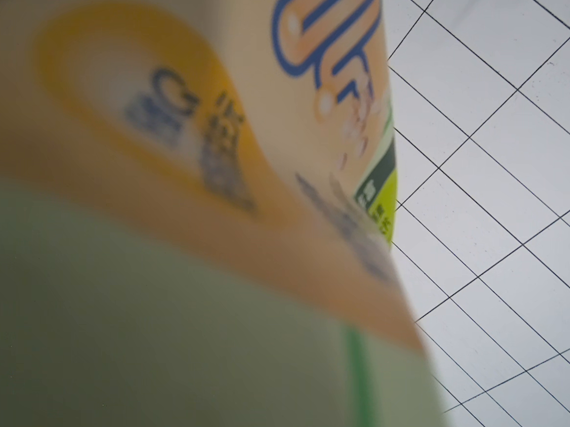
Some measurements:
The estimated depth of the point at (487, 24) from the camera is 41.0cm.
The depth of the point at (432, 186) is 50.4cm.
From the lens, the point at (535, 245) is about 47.3cm away.
Between the point at (425, 235) and the point at (475, 91), the one that lies farther from the camera is the point at (425, 235).
From where the picture was taken, the point at (559, 380) is about 52.5cm away.
Judging by eye, the point at (414, 279) is 56.9cm from the camera.
Straight-line distance, the point at (475, 91) to the point at (414, 279): 29.3cm.
